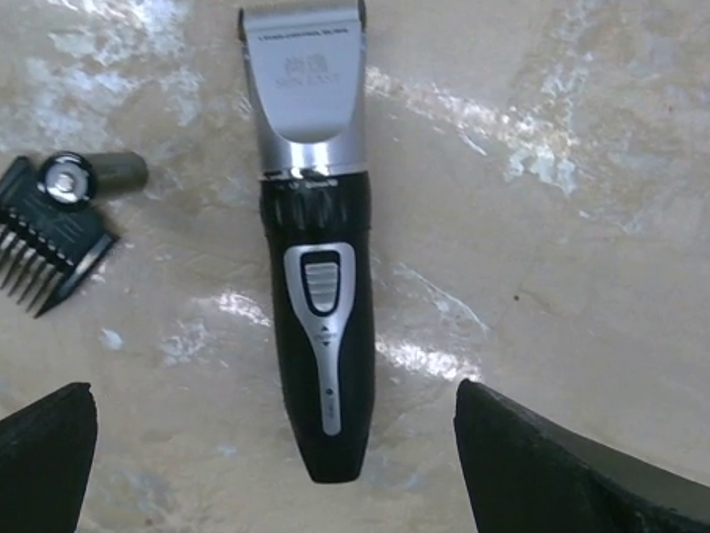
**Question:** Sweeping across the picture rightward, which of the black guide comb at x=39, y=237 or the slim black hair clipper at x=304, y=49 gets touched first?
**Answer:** The black guide comb.

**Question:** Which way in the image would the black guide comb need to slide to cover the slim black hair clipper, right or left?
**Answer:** Right.

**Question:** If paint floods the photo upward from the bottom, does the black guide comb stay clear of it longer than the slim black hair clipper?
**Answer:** No.

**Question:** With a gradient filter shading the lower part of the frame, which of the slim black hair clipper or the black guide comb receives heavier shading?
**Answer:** The black guide comb.

